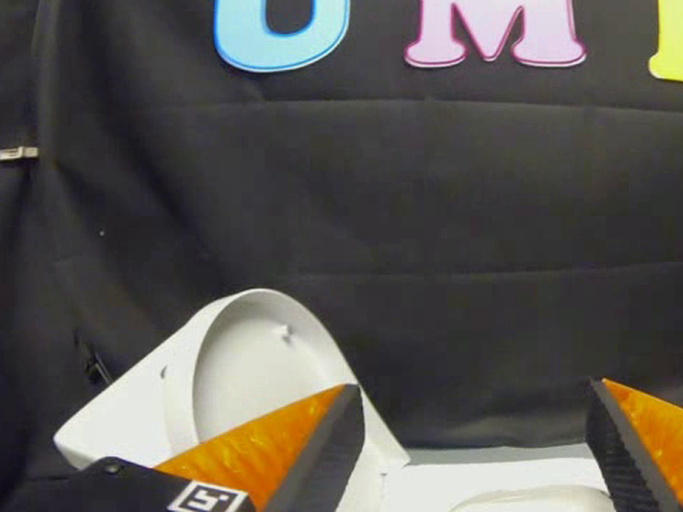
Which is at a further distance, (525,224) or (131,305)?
(131,305)

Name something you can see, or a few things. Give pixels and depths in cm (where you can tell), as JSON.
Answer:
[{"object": "toilet lid", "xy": [255, 366]}, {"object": "black cloth wall", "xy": [471, 239], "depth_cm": 88.7}]

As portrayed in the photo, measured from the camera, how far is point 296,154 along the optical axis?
2.910ft

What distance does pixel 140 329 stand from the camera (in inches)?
44.27

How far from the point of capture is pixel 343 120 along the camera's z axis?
849 mm

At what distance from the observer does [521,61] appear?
755 mm

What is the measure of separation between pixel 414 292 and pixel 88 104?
35.48 inches

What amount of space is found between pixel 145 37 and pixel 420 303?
89.7 cm

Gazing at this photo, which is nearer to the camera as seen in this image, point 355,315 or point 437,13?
point 437,13

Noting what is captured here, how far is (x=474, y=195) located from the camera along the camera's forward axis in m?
0.854

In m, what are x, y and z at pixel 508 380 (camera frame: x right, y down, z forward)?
(0.370, 0.344, 1.009)

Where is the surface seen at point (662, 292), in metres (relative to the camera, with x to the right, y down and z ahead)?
(0.711, 0.117, 0.874)

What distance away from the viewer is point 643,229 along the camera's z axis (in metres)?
0.823

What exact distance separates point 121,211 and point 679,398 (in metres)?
1.538

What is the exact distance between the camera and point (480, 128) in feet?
2.656

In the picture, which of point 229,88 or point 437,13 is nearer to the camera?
point 437,13

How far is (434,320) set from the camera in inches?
38.08

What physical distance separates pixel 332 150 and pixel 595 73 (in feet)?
1.788
